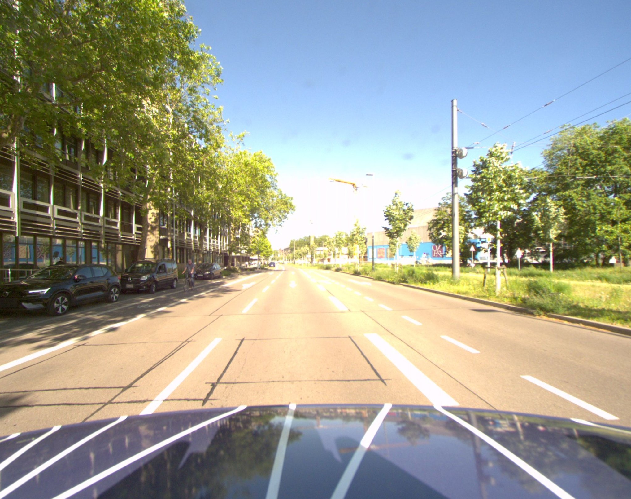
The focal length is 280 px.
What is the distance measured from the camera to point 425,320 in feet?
25.7

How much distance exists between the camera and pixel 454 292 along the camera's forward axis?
1183 cm

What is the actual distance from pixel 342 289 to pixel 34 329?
12.8 metres

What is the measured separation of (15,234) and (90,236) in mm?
6066

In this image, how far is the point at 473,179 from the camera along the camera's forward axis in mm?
11208

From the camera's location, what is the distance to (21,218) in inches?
606

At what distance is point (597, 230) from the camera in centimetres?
3155

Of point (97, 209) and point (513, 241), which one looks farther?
point (513, 241)

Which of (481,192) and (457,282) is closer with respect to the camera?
(481,192)

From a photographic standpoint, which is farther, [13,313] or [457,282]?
[457,282]

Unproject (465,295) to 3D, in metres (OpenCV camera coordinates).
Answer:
(5.60, 1.76, 11.09)

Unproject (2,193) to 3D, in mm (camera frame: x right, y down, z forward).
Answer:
(-17341, -3086, 14345)

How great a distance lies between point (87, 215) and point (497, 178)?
2639cm

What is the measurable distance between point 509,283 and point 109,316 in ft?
45.9

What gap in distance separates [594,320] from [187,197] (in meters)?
25.4

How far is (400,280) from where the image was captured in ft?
54.1

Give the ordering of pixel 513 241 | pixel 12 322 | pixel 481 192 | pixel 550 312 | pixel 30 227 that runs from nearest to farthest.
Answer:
1. pixel 550 312
2. pixel 12 322
3. pixel 481 192
4. pixel 30 227
5. pixel 513 241

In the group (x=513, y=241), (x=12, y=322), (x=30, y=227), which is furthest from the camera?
(x=513, y=241)

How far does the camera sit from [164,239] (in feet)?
102

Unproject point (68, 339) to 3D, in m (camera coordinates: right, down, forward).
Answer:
(-5.85, 2.13, 6.10)

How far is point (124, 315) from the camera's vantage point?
9.06 m

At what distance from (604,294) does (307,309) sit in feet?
36.4

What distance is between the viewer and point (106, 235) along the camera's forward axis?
902 inches
